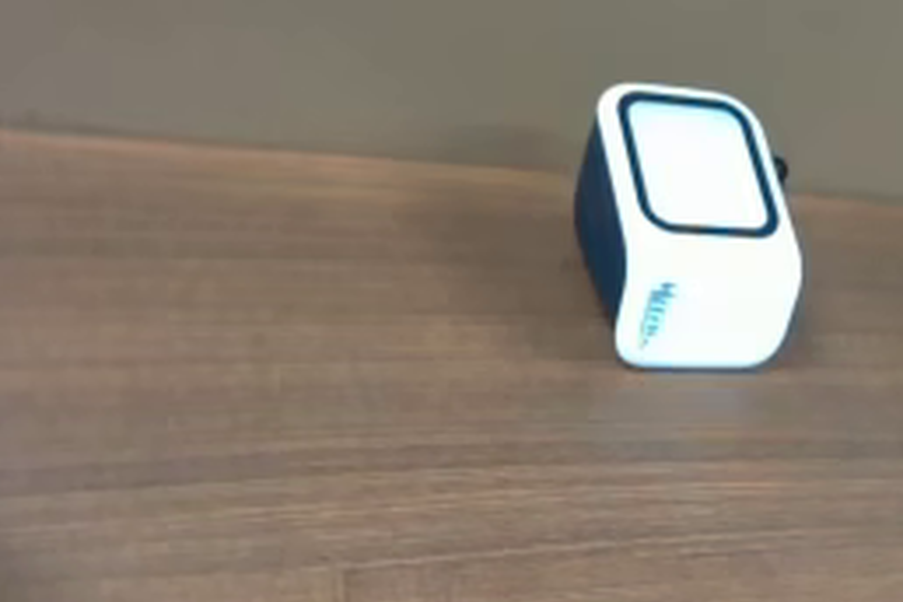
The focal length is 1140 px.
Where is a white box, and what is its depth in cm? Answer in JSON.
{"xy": [691, 246], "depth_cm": 51.2}
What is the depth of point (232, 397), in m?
0.46
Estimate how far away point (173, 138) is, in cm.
58.4
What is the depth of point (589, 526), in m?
0.46
